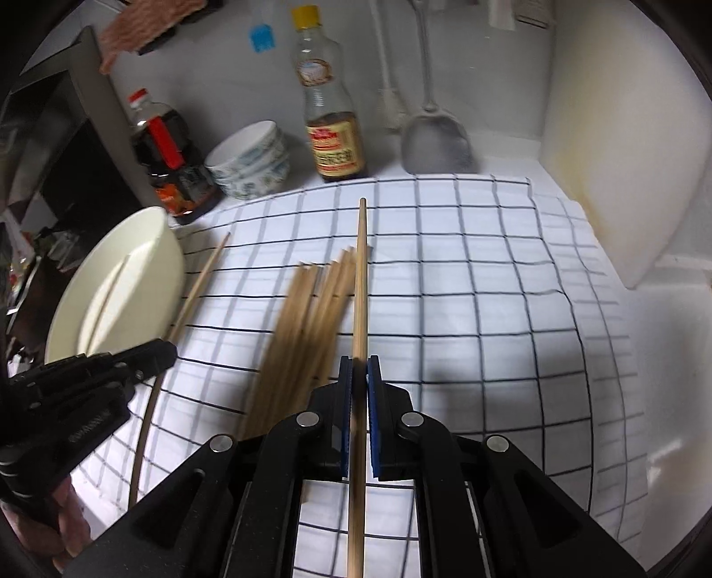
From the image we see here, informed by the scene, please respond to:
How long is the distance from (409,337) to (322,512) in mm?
151

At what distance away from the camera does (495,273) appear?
232 mm

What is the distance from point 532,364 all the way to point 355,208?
24.5 cm

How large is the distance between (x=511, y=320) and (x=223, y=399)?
0.256 m

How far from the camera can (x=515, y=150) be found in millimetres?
342

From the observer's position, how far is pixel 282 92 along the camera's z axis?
1.024ft

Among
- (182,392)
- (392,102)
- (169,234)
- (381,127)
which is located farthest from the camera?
(381,127)

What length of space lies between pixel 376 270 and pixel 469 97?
1.022 ft

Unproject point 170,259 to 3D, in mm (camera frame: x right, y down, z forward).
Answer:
(-217, -51, 261)

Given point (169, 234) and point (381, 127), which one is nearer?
point (169, 234)

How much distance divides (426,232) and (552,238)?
0.489 ft

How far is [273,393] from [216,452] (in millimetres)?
153

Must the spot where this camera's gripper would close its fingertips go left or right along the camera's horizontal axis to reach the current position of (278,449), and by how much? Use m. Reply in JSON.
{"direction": "left", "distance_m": 0.022}

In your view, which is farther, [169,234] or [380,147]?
[380,147]

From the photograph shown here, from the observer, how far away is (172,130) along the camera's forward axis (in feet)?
0.916

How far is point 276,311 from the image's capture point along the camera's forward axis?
0.254 meters

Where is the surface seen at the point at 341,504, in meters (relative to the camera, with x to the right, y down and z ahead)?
(-0.011, 0.138, 0.150)

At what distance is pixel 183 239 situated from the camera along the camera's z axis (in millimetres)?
362

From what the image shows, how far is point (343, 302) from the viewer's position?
243mm

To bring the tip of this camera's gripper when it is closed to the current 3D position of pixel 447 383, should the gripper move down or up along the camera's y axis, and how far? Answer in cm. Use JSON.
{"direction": "down", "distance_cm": 2.3}

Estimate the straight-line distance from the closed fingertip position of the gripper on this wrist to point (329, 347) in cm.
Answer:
9.5

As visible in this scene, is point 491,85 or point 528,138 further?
point 528,138

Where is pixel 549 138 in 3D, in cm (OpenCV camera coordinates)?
(29.6, -25.5, 28.6)

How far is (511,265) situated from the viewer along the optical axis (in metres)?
0.233

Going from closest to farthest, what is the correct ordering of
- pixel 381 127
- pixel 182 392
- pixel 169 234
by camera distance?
pixel 182 392
pixel 169 234
pixel 381 127

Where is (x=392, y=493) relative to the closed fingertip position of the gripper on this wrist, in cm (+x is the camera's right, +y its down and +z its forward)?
(2.3, 9.1, 2.2)

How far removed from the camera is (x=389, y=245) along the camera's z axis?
27.5 cm
